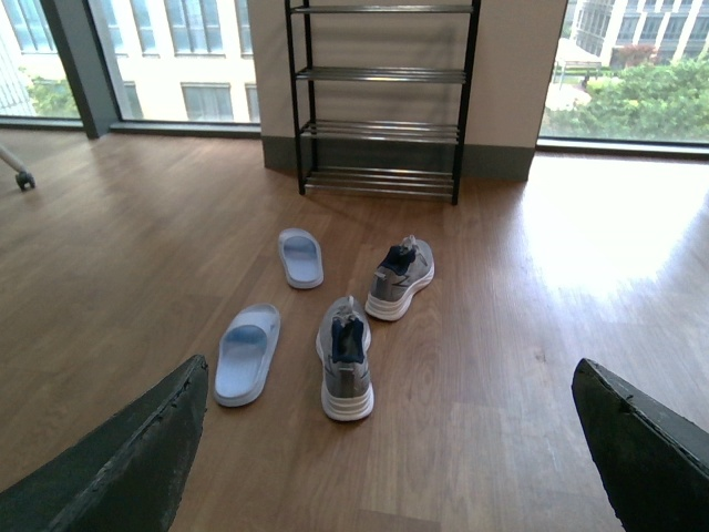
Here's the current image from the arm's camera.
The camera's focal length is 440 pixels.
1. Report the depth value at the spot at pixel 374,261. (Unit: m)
The depth is 1.117 m.
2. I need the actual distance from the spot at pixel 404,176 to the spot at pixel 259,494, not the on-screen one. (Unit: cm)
Best guess: 125.5 cm.
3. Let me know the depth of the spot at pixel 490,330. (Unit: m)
0.889 m from the camera.
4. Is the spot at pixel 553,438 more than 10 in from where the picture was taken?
Yes.
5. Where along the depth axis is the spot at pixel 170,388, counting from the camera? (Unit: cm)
The camera is 8.5 cm from the spot at pixel 170,388.
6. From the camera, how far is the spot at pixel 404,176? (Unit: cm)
Depth: 163.0 cm.
